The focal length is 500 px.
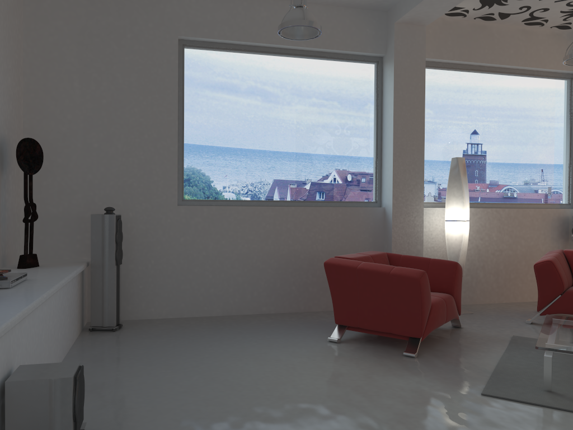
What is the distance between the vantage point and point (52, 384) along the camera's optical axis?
7.71 ft

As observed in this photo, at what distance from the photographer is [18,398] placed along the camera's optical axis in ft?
7.62

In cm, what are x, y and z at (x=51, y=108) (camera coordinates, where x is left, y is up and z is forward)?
(236, 106, 498)

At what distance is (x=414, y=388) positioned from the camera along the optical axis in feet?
10.8

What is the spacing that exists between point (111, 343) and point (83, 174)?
5.86ft

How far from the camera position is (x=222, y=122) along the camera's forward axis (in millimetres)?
5525

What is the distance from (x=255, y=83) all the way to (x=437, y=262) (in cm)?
278

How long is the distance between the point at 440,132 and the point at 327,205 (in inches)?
69.0

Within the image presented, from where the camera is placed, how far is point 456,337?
458cm

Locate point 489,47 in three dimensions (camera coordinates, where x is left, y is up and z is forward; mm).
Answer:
(-2538, 2084, 6191)

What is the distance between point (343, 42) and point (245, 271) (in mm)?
2841

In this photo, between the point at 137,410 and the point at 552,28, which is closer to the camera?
the point at 137,410

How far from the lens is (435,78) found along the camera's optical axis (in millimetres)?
6156

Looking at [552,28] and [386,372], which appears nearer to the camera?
[386,372]

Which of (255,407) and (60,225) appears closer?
(255,407)

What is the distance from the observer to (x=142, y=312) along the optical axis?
17.1 feet

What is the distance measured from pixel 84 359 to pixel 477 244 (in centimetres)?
466

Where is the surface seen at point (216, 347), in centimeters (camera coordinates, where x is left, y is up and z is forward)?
(60, -112, 421)

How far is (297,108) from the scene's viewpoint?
18.8 feet

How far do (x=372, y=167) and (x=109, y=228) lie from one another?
3076 millimetres

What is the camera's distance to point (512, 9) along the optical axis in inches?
226

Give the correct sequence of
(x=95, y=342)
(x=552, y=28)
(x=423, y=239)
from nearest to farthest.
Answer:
(x=95, y=342), (x=423, y=239), (x=552, y=28)

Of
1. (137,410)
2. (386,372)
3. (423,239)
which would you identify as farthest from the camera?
(423,239)
